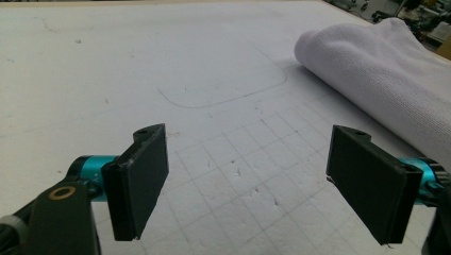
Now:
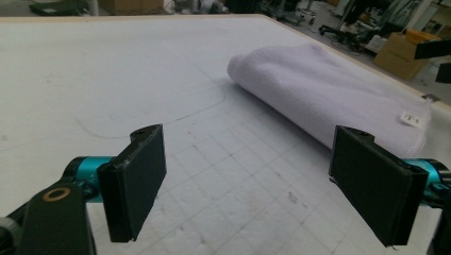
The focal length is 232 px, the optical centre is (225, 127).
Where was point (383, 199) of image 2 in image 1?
on the gripper
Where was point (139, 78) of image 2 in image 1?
[206, 56]
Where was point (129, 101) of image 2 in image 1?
[200, 76]
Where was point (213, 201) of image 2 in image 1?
[283, 170]
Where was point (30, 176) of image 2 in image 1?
[129, 133]
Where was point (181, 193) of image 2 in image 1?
[254, 160]
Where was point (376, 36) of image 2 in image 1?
[442, 23]
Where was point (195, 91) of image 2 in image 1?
[258, 71]
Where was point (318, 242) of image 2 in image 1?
hidden
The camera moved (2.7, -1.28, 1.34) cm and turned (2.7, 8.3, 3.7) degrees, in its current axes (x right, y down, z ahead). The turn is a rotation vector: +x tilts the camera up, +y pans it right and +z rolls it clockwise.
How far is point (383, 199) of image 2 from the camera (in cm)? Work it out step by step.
Match in image 1: it moves with the camera, so can't triangulate
Estimated depth: about 7.0 cm
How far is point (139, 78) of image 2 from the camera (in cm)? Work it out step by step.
Match in image 1: (206, 56)
Lens distortion: small
With the camera's turn undone = (206, 56) rotated by (-2.7, -8.3, -3.7) degrees = (168, 69)
Parallax in x = 168 - 139 = 29 px
Pixels from centre = 168 - 225 = -57 px
Depth = (focal length * move right - pixels from centre * move ahead) / parallax = (232 * 2.7 - (-57) * 1.34) / 29 = (626.4 - (-76.38)) / 29 = 702.78 / 29 = 24.2 cm
